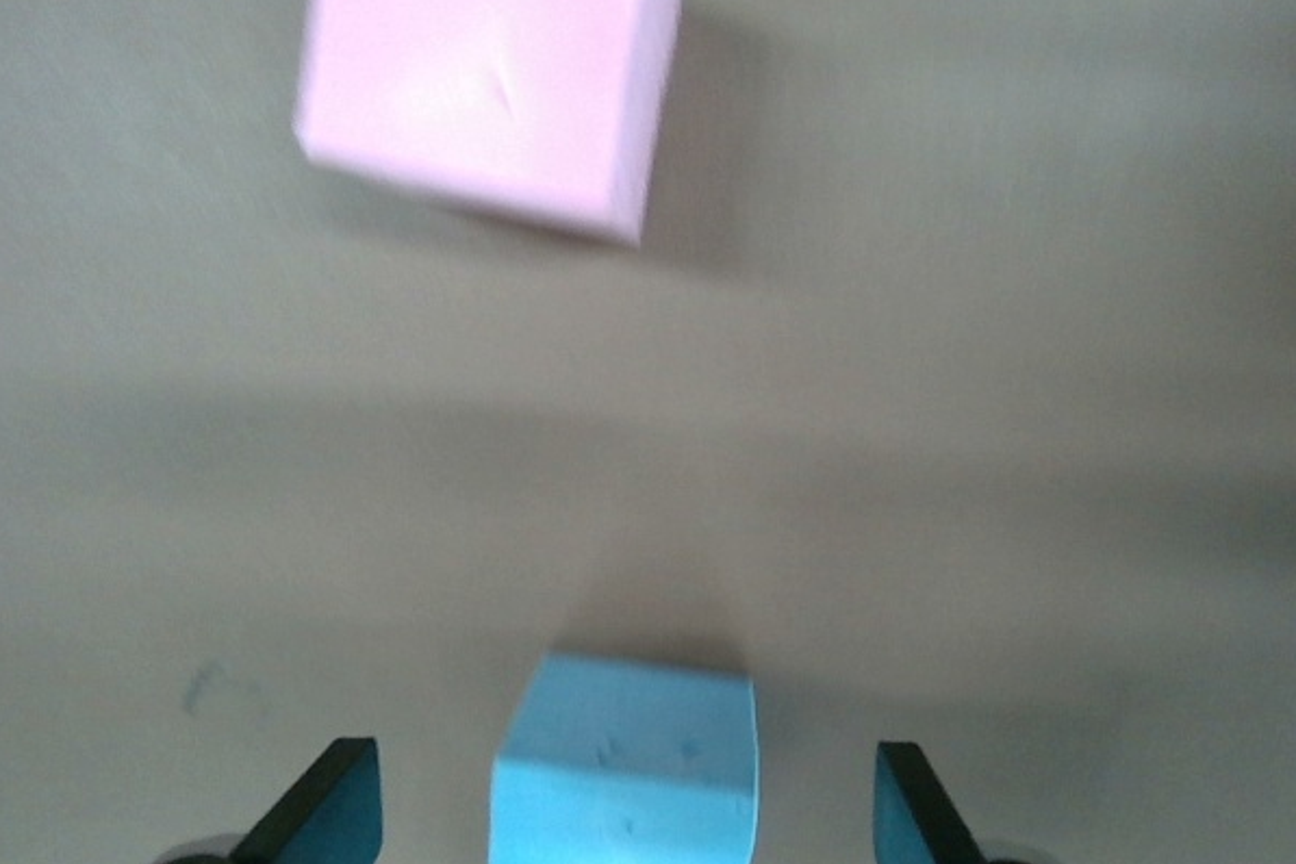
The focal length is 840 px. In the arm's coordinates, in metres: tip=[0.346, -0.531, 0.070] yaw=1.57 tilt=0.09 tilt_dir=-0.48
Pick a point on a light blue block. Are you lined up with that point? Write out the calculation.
Light blue block: at (626, 767)
Going straight down, the gripper lands at: (654, 644)
Error right in the image ≈ -0.003 m
Error up in the image ≈ -0.010 m
Image right, in the arm's axes = (cos(yaw), sin(yaw)) = (cos(1.57), sin(1.57)) = (0.001, 1.000)
Image up, in the arm's axes = (-sin(yaw), cos(yaw)) = (-1.000, 0.001)
Move = error right × image right + error up × image up = -0.003 × (0.001, 1.000) + (-0.010) × (-1.000, 0.001) = (0.010, -0.003) m
New position = tip + move = (0.346, -0.531) + (0.010, -0.003) = (0.356, -0.534) m
Length of the move = √(0.010² + (-0.003)²) = 0.010 m
Lined up (within 0.02 m)? 0.010 < 0.02, so yes
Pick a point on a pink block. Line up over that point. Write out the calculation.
Pink block: at (487, 77)
Going straight down, the gripper lands at: (654, 644)
Error right in the image ≈ -0.023 m
Error up in the image ≈ 0.136 m
Image right, in the arm's axes = (cos(yaw), sin(yaw)) = (cos(1.57), sin(1.57)) = (0.001, 1.000)
Image up, in the arm's axes = (-sin(yaw), cos(yaw)) = (-1.000, 0.001)
Move = error right × image right + error up × image up = -0.023 × (0.001, 1.000) + 0.136 × (-1.000, 0.001) = (-0.136, -0.023) m
New position = tip + move = (0.346, -0.531) + (-0.136, -0.023) = (0.210, -0.554) m
Length of the move = √((-0.136)² + (-0.023)²) = 0.138 m
Lined up before the move (within 0.02 m)? 0.138 ≥ 0.02, so no
